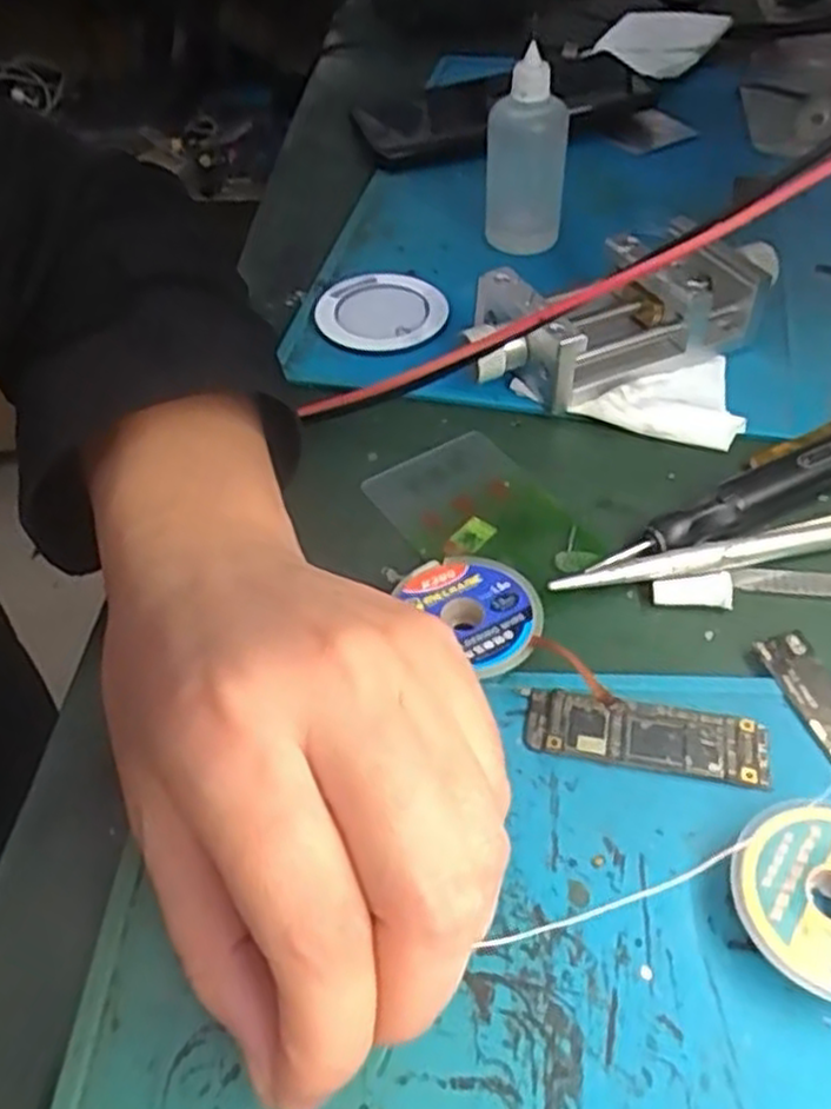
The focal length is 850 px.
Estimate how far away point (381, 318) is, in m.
0.37
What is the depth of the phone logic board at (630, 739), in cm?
23.4
